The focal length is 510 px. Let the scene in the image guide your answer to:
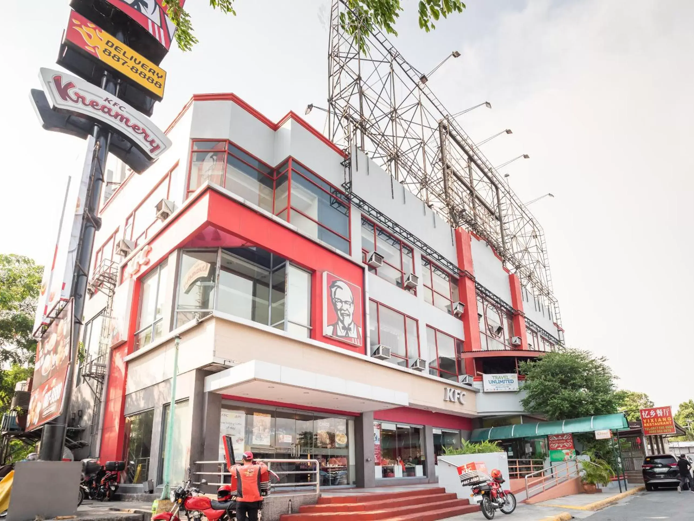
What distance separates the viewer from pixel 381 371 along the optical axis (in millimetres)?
18858

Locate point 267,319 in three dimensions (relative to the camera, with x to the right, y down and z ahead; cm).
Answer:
(-249, 185, 1625)

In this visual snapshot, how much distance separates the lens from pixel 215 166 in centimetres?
1729

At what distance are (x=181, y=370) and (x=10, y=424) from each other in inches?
513

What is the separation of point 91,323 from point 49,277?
5.86 meters

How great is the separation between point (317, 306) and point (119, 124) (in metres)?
8.13

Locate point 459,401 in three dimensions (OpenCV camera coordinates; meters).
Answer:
(5.18, 6.45, 23.34)

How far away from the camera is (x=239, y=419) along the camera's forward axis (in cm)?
1419

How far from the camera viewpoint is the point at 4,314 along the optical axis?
2585cm

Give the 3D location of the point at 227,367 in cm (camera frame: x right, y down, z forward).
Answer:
(-309, 276, 1337)

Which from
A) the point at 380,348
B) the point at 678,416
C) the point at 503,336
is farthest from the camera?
the point at 678,416

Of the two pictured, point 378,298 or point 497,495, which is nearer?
point 497,495

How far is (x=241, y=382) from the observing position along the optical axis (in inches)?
485

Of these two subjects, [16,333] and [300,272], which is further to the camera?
[16,333]

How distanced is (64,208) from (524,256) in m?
36.8

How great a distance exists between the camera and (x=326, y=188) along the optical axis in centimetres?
2018

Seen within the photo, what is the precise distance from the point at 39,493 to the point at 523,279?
1464 inches

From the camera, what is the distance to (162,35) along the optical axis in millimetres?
18254

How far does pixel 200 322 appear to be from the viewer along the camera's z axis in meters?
13.7

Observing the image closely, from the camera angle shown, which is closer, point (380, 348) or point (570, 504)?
point (570, 504)

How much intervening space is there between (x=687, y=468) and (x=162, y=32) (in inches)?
1009

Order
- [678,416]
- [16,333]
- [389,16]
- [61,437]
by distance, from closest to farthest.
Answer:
[389,16] → [61,437] → [16,333] → [678,416]

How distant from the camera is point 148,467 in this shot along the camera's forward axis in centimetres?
1444
